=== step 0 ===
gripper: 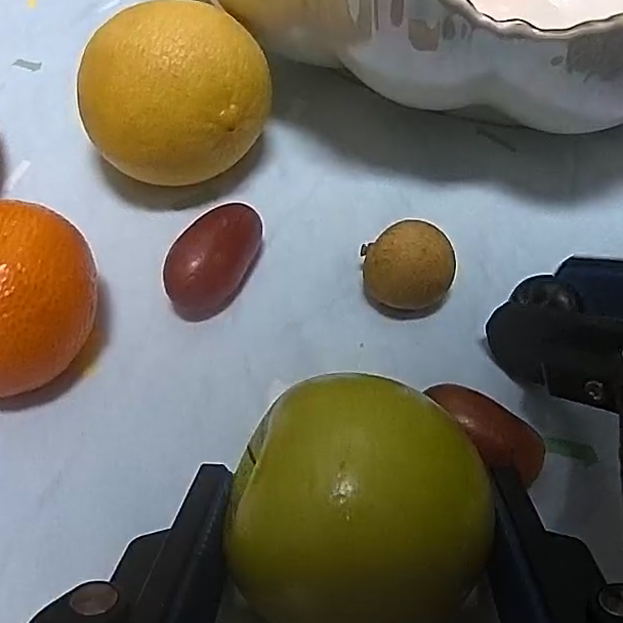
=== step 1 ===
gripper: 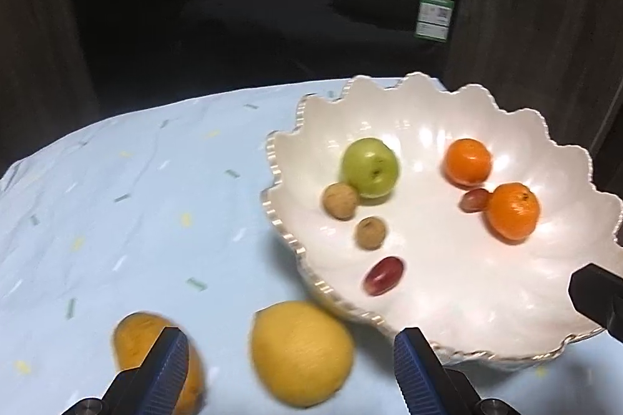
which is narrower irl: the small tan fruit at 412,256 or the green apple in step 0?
The small tan fruit
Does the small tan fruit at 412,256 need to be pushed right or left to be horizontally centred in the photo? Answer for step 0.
Left
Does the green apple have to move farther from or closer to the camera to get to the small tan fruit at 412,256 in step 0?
Farther
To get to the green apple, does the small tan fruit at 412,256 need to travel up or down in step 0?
Down
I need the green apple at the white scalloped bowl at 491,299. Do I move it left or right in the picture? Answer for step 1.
Right
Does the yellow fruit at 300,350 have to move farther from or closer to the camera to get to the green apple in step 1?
Farther
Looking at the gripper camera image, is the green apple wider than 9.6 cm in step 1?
No
